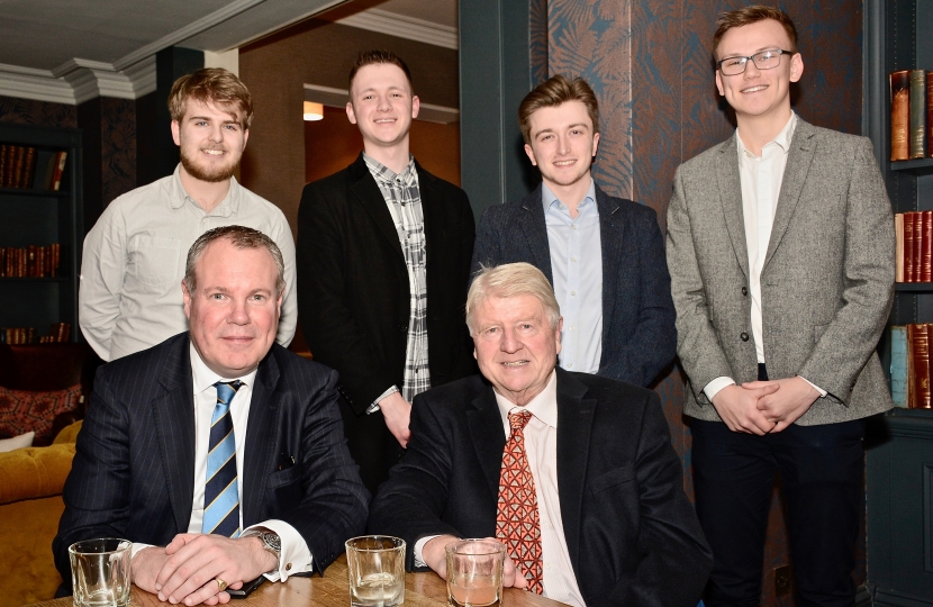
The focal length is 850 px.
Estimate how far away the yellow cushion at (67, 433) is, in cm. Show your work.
Endpoints: (52, 444), (82, 420)
Physical span ≈ 15.4 cm
Span in the image = √((82 - 52)² + (444 - 420)²) = 38 px
Distance = focal length · physical span / span in the image = 850 · 15.4 / 38 = 344.5 cm
